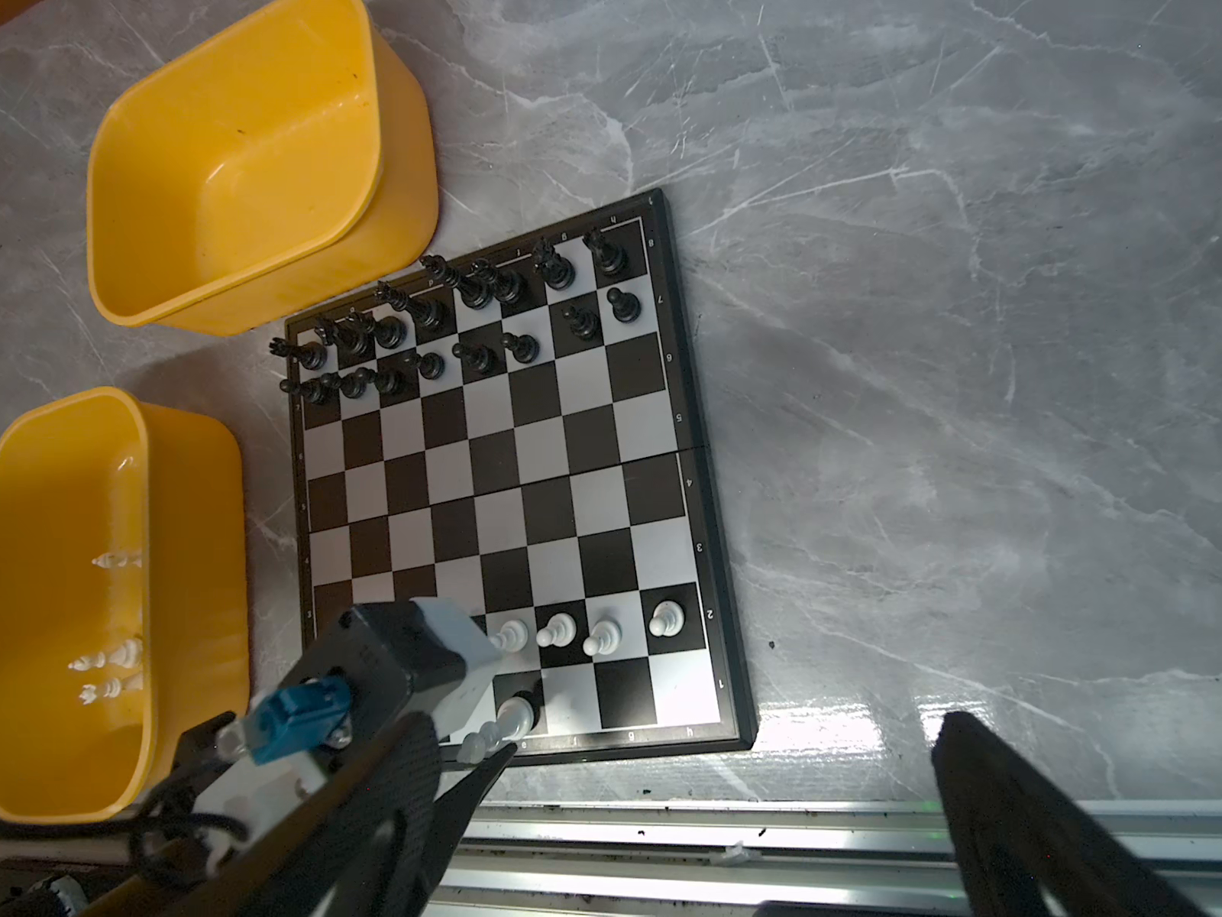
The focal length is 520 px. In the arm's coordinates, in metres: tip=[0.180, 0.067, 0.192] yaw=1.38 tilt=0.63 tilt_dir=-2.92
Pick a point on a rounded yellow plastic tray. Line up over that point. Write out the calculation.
Rounded yellow plastic tray: pixel (184, 555)
Spot straight below the gripper: (778, 583)
Error right in the picture: about -0.366 m
Error up in the picture: about 0.010 m
Picture right, in the arm's axes = (cos(yaw), sin(yaw)) = (cos(1.38), sin(1.38)) = (0.190, 0.982)
Picture up, in the arm's axes = (-sin(yaw), cos(yaw)) = (-0.982, 0.190)
Move = error right * picture right + error up * picture up = -0.366 * (0.190, 0.982) + 0.010 * (-0.982, 0.190) = (-0.079, -0.358) m
Target = tip + move = (0.180, 0.067) + (-0.079, -0.358) = (0.101, -0.291) m
Distance to move = sqrt((-0.079)^2 + (-0.358)^2) = 0.367 m
Lined up already (within 0.02 m)? 0.367 >= 0.02, so no
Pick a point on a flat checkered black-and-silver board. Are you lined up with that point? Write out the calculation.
Flat checkered black-and-silver board: pixel (589, 445)
Spot straight below the gripper: (778, 583)
Error right in the picture: about -0.102 m
Error up in the picture: about 0.070 m
Picture right, in the arm's axes = (cos(yaw), sin(yaw)) = (cos(1.38), sin(1.38)) = (0.190, 0.982)
Picture up, in the arm's axes = (-sin(yaw), cos(yaw)) = (-0.982, 0.190)
Move = error right * picture right + error up * picture up = -0.102 * (0.190, 0.982) + 0.070 * (-0.982, 0.190) = (-0.088, -0.087) m
Target = tip + move = (0.180, 0.067) + (-0.088, -0.087) = (0.092, -0.020) m
Distance to move = sqrt((-0.088)^2 + (-0.087)^2) = 0.124 m
Lined up (within 0.02 m)? 0.124 >= 0.02, so no
